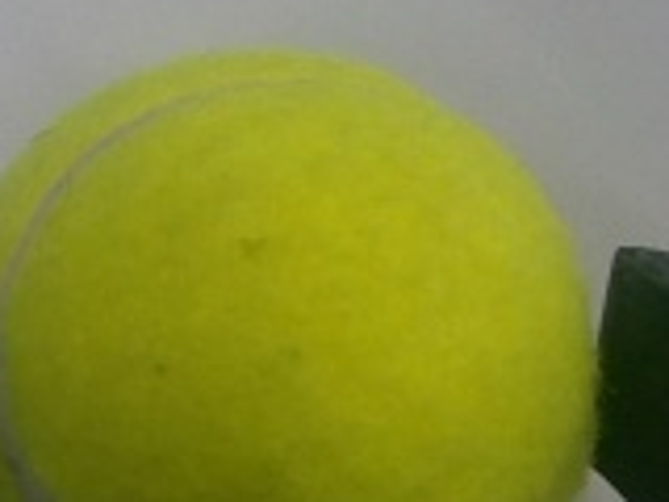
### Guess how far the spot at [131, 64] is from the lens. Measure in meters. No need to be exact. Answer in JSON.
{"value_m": 0.14}

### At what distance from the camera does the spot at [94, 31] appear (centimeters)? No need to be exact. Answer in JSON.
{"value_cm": 14}

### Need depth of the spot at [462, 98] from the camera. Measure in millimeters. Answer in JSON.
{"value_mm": 141}

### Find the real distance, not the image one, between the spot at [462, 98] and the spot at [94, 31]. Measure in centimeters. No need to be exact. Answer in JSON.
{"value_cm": 6}

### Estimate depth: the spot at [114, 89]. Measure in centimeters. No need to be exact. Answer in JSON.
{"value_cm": 13}

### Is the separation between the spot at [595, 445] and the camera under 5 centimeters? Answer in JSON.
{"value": false}

